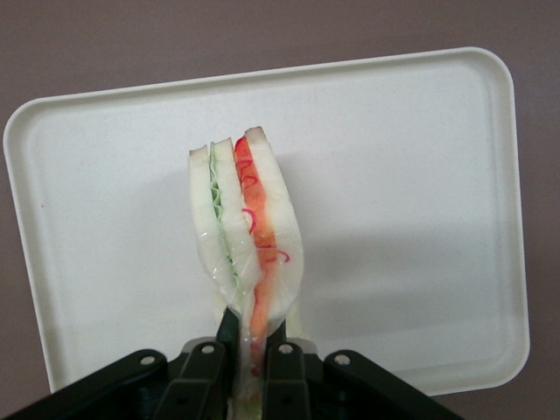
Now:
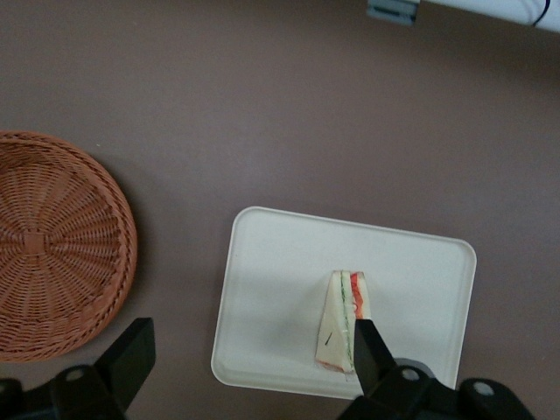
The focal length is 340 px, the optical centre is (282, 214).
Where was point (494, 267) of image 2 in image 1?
[552, 82]
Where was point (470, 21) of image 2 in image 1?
out of view
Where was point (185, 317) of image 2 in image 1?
out of view
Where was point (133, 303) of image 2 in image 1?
out of view
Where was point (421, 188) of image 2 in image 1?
out of view
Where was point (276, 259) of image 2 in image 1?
[116, 189]
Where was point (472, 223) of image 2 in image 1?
[483, 6]
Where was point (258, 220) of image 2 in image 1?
[58, 125]
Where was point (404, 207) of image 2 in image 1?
[334, 16]
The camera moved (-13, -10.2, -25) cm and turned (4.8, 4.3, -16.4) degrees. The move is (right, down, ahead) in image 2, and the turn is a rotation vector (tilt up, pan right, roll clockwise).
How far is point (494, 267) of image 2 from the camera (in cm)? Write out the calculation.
Match in image 1: (552, 82)
Lens distortion: small
Corrected for the turn = (552, 82) rotated by (-4.8, -4.3, 16.4) degrees = (528, 191)
Parallax in y = 191 − 267 = -76 px
Pixels from centre = 191 − 214 = -23 px
Depth = (focal length × move down − pixels from centre × move ahead) ÷ parallax = (340 × (-10.2) − (-23) × (-25)) ÷ (-76) = (-3468 − 575) ÷ (-76) = -4043 ÷ (-76) = 53.2 cm
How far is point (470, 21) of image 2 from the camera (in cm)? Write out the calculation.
Match in image 1: out of view, so can't triangulate
Estimated depth ≈ 52.2 cm
